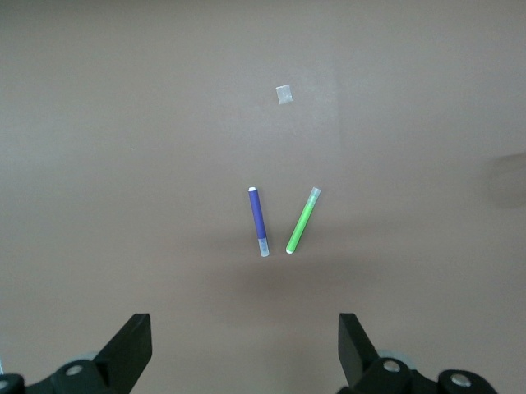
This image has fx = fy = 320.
The distance separating the light green pen from the fingertips is 0.42 meters.
